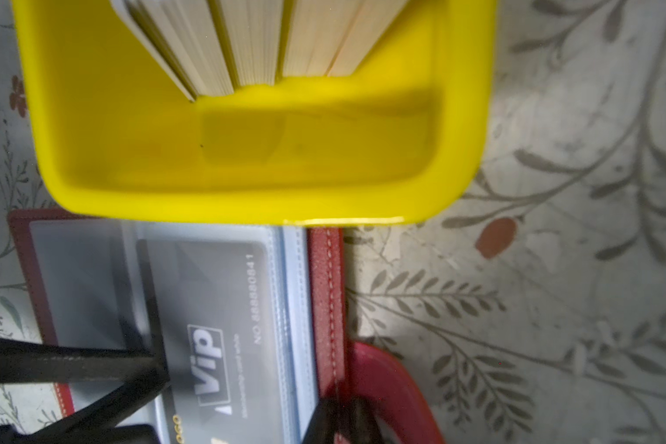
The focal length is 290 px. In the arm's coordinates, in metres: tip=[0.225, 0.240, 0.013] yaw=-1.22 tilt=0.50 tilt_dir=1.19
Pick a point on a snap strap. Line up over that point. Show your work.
Snap strap: at (397, 389)
Where the gripper would land: (341, 414)
Offset right in the image ≈ 0.018 m
Offset up in the image ≈ 0.011 m
Image right, in the arm's axes = (cos(yaw), sin(yaw)) = (cos(-1.22), sin(-1.22)) = (0.344, -0.939)
Image up, in the arm's axes = (-sin(yaw), cos(yaw)) = (0.939, 0.344)
Move = offset right × image right + offset up × image up = 0.018 × (0.344, -0.939) + 0.011 × (0.939, 0.344) = (0.017, -0.013) m
New position = tip + move = (0.225, 0.240) + (0.017, -0.013) = (0.242, 0.227) m
Length of the move = √(0.017² + (-0.013)²) = 0.021 m
Lined up already (within 0.02 m)? 0.021 ≥ 0.02, so no
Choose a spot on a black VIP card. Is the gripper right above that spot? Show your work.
Black VIP card: at (211, 308)
Where the gripper would land: (341, 414)
Offset right in the image ≈ -0.042 m
Offset up in the image ≈ 0.030 m
Image right, in the arm's axes = (cos(yaw), sin(yaw)) = (cos(-1.22), sin(-1.22)) = (0.344, -0.939)
Image up, in the arm's axes = (-sin(yaw), cos(yaw)) = (0.939, 0.344)
Move = offset right × image right + offset up × image up = -0.042 × (0.344, -0.939) + 0.030 × (0.939, 0.344) = (0.014, 0.050) m
New position = tip + move = (0.225, 0.240) + (0.014, 0.050) = (0.239, 0.290) m
Length of the move = √(0.014² + 0.050²) = 0.052 m
Lined up (within 0.02 m)? 0.052 ≥ 0.02, so no
